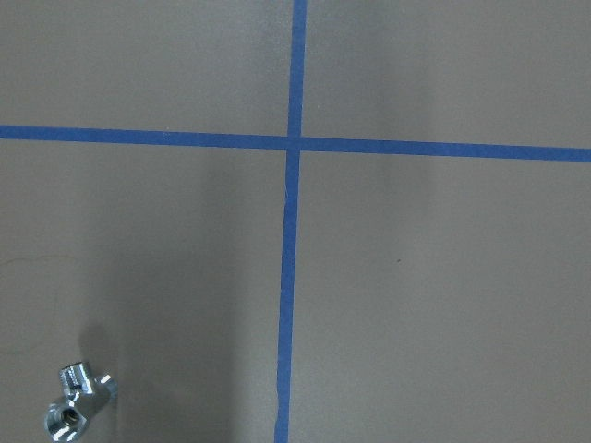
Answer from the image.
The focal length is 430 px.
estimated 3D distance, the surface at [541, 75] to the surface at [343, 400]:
28.6cm
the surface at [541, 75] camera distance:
32.1cm
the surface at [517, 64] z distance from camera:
32.0cm
